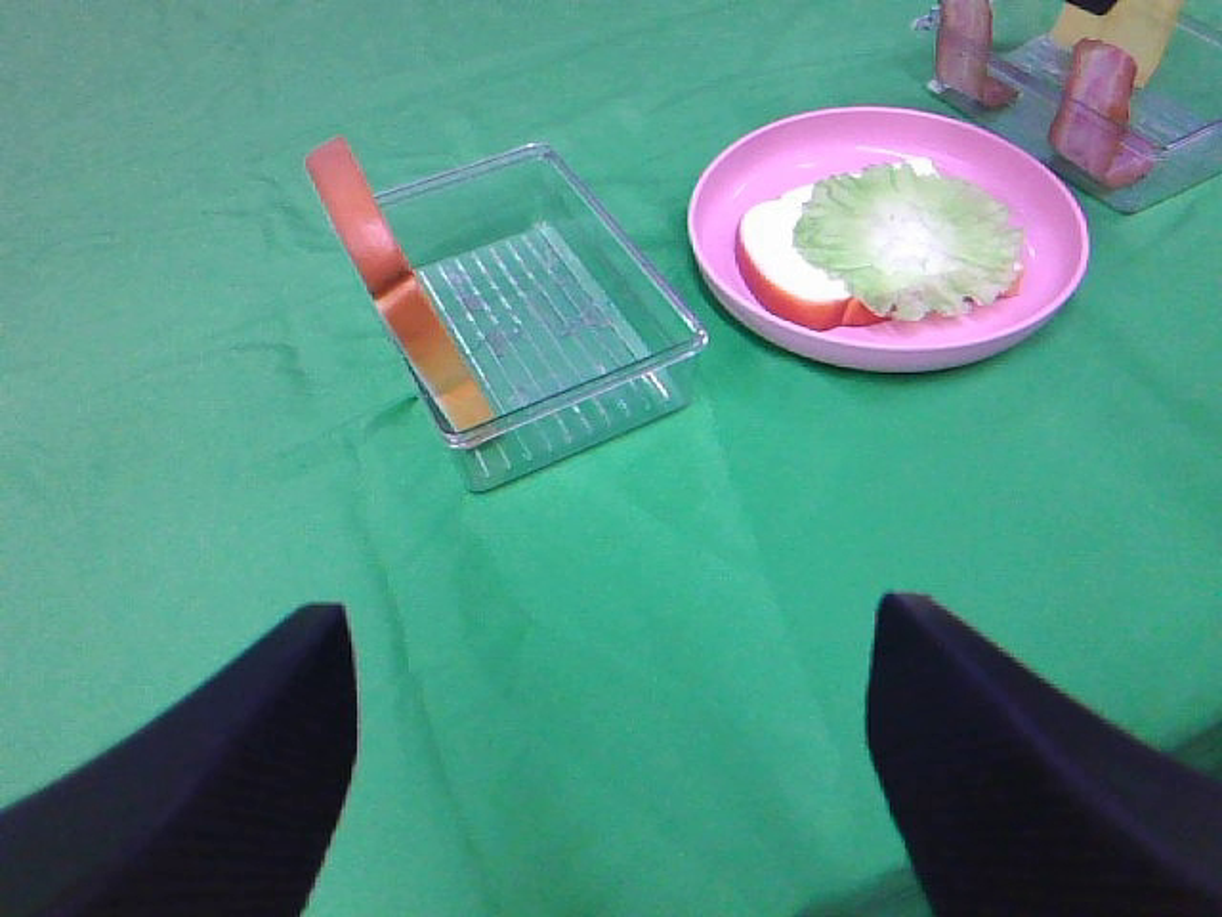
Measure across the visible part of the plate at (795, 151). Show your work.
True size ≈ 20.7 cm
Edge pixels: (690, 239), (1087, 239)
Apparent size = 1087 - 690 = 397 px
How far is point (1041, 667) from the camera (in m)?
0.376
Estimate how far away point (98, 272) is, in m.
0.571
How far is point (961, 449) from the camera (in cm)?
44.7
